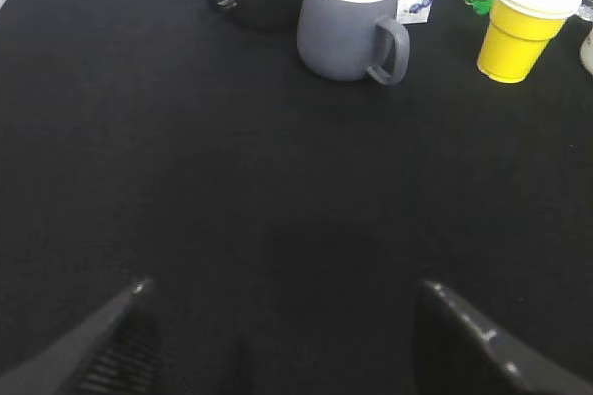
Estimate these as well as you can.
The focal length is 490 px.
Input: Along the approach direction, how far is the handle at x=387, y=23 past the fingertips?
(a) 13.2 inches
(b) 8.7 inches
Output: (a) 13.2 inches
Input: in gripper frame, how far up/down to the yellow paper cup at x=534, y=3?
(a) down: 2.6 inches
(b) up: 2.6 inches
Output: (b) up: 2.6 inches
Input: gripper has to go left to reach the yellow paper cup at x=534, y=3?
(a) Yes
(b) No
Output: (b) No
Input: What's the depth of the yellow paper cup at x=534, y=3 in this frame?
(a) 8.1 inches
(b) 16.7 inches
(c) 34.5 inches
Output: (b) 16.7 inches
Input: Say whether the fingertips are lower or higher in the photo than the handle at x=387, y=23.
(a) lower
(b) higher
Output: (a) lower
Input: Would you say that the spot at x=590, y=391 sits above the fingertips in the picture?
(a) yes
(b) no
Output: (b) no
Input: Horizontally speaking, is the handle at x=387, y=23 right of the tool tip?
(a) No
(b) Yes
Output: (b) Yes
